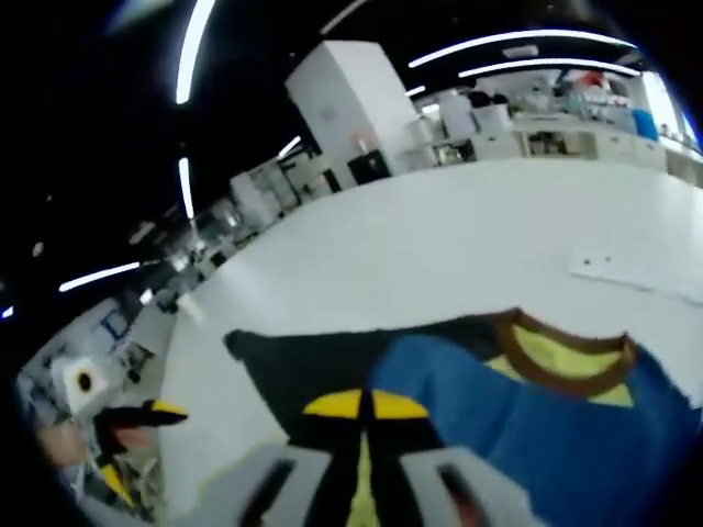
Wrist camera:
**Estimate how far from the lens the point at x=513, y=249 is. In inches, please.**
Its depth is about 10.4 inches.

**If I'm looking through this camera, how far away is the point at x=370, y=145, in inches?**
I'd say 88.5 inches.

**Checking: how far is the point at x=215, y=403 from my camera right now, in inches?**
Depth: 10.7 inches.

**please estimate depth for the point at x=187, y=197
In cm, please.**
Approximately 365.5 centimeters.

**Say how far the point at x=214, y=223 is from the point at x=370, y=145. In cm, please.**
My estimate is 424.1 centimeters.

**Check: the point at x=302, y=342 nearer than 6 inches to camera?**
No.

